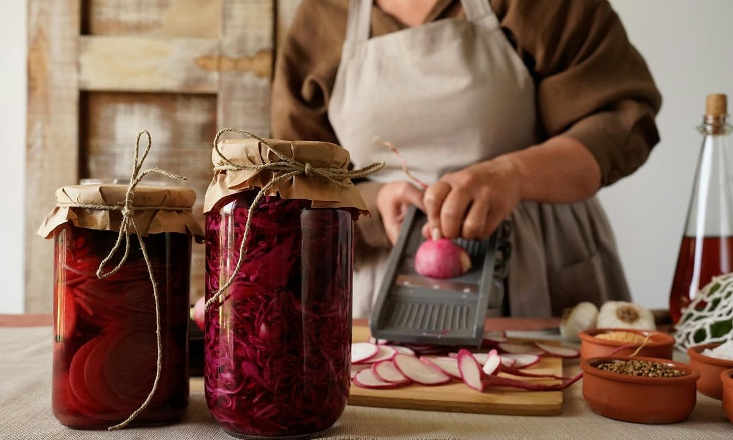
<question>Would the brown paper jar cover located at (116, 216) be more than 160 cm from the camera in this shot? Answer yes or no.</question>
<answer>No</answer>
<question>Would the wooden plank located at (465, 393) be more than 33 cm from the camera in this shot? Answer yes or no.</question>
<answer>Yes</answer>
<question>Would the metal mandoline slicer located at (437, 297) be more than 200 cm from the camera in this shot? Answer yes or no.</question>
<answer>No</answer>
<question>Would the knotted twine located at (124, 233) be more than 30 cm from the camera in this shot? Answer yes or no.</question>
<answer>Yes</answer>
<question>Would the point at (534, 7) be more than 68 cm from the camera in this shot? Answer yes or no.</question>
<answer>Yes</answer>
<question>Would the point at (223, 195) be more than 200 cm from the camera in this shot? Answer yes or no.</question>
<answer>No</answer>
